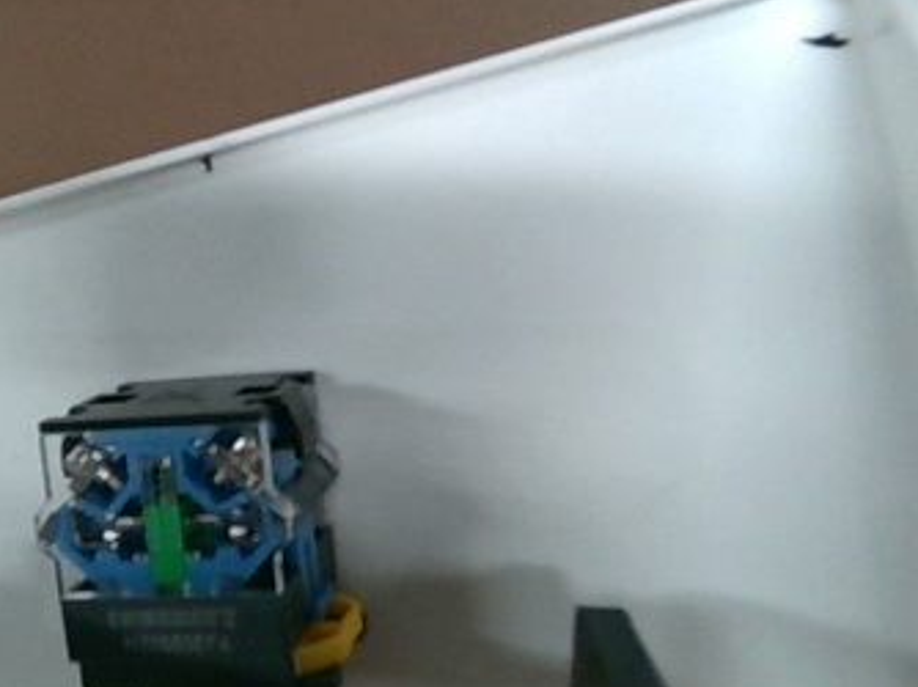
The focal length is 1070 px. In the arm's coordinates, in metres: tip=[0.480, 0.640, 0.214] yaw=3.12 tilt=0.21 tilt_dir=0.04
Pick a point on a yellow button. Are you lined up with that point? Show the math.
Yellow button: at (185, 570)
Spot straight below the gripper: (283, 630)
Error right in the picture ≈ -0.012 m
Error up in the picture ≈ 0.013 m
Picture right, in the arm's axes = (cos(yaw), sin(yaw)) = (cos(3.12), sin(3.12)) = (-1.000, 0.022)
Picture up, in the arm's axes = (-sin(yaw), cos(yaw)) = (-0.022, -1.000)
Move = error right × picture right + error up × picture up = -0.012 × (-1.000, 0.022) + 0.013 × (-0.022, -1.000) = (0.012, -0.013) m
Target = tip + move = (0.480, 0.640) + (0.012, -0.013) = (0.492, 0.627) m
Distance to move = √(0.012² + (-0.013)²) = 0.018 m
Lined up (within 0.02 m)? 0.018 < 0.02, so yes
